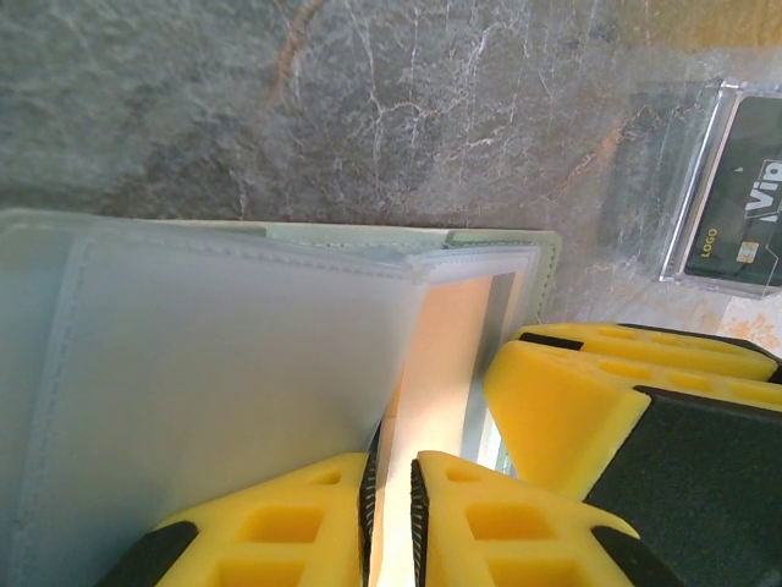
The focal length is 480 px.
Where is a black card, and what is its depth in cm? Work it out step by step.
Pixel: (737, 245)
Edges: (733, 120), (733, 280)
Size in the image = 280 - 120 = 160 px
Physical size: about 8.3 cm
Depth = focal length * physical size / size in the image = 480 * 8.3 / 160 = 24.9 cm
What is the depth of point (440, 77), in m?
0.09
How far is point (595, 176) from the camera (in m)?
0.16
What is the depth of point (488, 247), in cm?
11.5
